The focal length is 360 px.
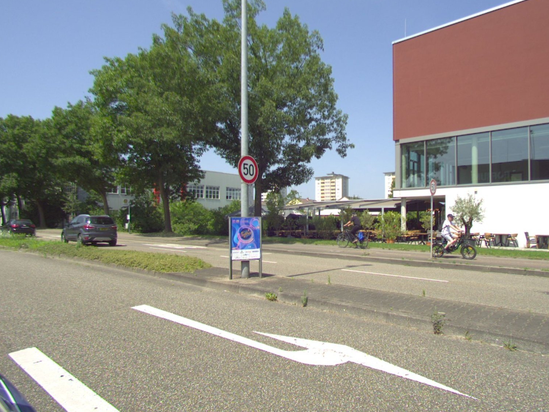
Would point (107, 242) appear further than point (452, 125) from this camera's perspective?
No

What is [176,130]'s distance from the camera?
20.0 m

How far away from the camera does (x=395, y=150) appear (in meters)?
26.1

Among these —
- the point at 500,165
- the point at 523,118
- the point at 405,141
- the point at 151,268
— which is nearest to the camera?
the point at 151,268

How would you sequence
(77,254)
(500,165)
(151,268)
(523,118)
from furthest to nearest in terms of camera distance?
(500,165) → (523,118) → (77,254) → (151,268)

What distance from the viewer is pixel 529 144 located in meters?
20.2

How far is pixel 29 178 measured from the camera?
53.6m

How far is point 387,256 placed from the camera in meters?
14.7

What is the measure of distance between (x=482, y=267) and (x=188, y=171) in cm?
2621

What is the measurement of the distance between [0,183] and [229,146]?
1710 inches

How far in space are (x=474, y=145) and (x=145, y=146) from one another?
23974 millimetres

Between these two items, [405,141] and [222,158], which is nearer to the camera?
[405,141]

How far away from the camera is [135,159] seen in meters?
34.0

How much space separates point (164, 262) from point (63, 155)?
124 ft

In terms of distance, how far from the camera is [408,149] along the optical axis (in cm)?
2772

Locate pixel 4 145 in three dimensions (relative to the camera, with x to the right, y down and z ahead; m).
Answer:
(-36.66, -7.94, 51.94)

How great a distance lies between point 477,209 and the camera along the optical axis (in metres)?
18.5

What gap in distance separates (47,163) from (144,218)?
12.2 metres

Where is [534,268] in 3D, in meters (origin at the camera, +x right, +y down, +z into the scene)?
(8.15, 1.89, 10.98)

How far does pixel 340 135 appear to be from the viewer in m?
22.4

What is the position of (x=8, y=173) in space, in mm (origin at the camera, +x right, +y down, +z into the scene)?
(-36383, -4382, 52315)

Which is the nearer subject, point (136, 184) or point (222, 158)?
point (222, 158)

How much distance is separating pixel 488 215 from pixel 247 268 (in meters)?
17.6
